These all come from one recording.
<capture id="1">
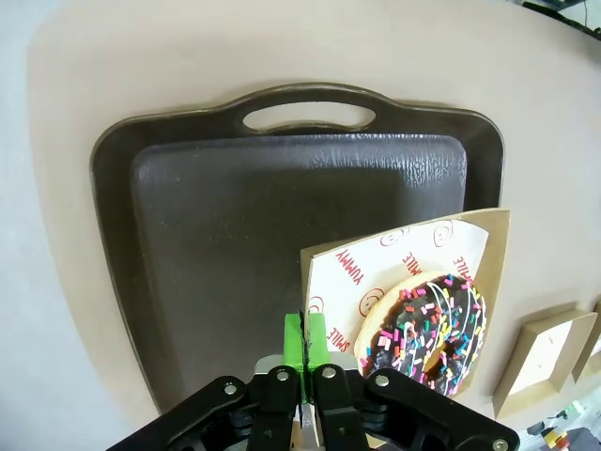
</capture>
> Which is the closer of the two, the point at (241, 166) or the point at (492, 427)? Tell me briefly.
Going with the point at (492, 427).
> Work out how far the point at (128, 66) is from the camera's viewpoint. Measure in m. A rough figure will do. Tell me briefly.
Maybe 0.19 meters.
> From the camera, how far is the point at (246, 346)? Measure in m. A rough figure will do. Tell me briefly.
Roughly 0.27 meters from the viewpoint.
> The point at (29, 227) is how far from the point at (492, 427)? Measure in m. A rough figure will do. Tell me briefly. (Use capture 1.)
Just about 0.32 meters.
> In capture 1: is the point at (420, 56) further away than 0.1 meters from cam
yep
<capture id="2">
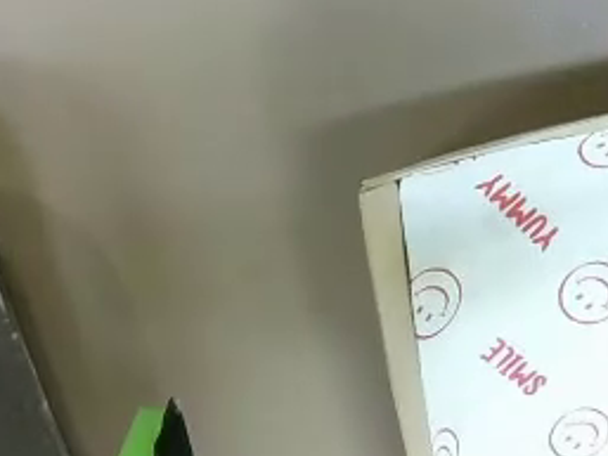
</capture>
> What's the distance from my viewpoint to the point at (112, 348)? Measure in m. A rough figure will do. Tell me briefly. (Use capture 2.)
About 0.22 meters.
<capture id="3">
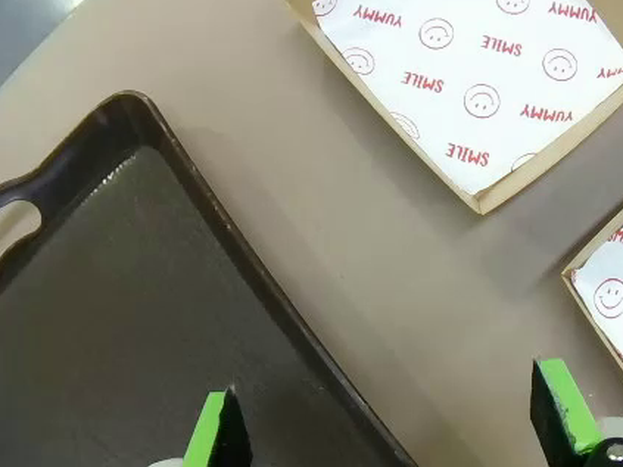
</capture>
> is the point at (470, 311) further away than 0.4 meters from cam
nope
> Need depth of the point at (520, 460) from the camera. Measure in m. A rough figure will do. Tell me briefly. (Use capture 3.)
The camera is 0.22 meters from the point at (520, 460).
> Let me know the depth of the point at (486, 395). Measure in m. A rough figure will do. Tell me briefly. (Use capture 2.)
About 0.22 meters from the camera.
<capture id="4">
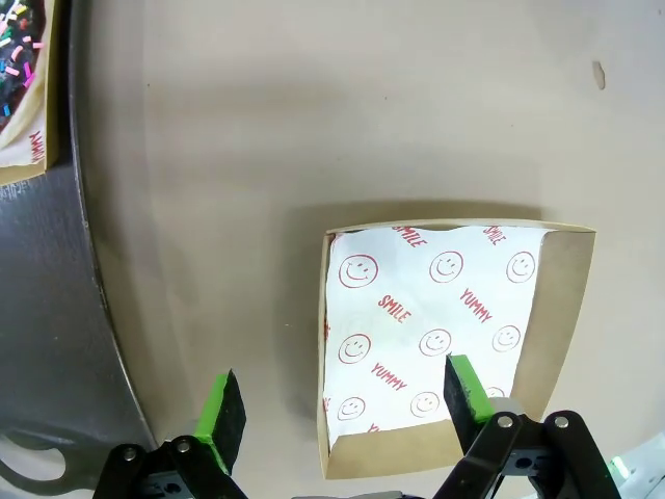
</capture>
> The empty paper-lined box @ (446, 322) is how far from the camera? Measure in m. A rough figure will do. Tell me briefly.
Approximately 0.19 meters.
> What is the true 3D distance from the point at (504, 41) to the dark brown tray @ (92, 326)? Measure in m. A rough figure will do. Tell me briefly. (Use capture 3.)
About 0.27 meters.
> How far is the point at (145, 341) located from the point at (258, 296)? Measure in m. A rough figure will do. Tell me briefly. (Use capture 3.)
Looks like 0.07 meters.
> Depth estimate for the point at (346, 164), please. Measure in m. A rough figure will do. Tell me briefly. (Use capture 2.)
Looks like 0.20 meters.
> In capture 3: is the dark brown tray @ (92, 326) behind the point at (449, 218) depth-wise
yep
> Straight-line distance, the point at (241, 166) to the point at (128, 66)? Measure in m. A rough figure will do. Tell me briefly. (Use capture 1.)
Straight line: 0.11 meters.
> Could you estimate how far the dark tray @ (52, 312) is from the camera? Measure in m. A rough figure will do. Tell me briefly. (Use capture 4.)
I'd say 0.17 meters.
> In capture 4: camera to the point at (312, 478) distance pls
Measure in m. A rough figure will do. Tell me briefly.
That's 0.23 meters.
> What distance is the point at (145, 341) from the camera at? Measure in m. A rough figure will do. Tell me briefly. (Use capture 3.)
About 0.27 meters from the camera.
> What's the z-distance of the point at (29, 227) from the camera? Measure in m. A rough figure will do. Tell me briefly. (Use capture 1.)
The camera is 0.22 meters from the point at (29, 227).
